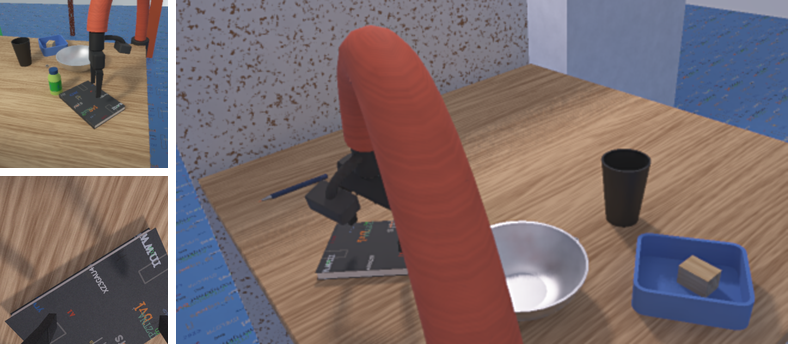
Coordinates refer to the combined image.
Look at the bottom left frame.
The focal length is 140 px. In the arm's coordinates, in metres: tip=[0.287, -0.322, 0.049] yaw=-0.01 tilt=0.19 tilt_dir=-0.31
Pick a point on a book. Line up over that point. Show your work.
Book: at (111, 298)
Spot straight below the gripper: (100, 304)
Gap right in the image ≈ 0.011 m
Gap up in the image ≈ 0.006 m
Image right, in the arm's axes = (cos(yaw), sin(yaw)) = (cos(-0.01), sin(-0.01)) = (1.000, -0.010)
Image up, in the arm's axes = (-sin(yaw), cos(yaw)) = (0.010, 1.000)
Move = gap right · image right + gap up · image up = 0.011 · (1.000, -0.010) + 0.006 · (0.010, 1.000) = (0.011, 0.006) m
Target = tip + move = (0.287, -0.322) + (0.011, 0.006) = (0.298, -0.316) m
Length of the move = √(0.011² + 0.006²) = 0.013 m
Lined up already (within 0.02 m)? 0.013 < 0.02, so yes
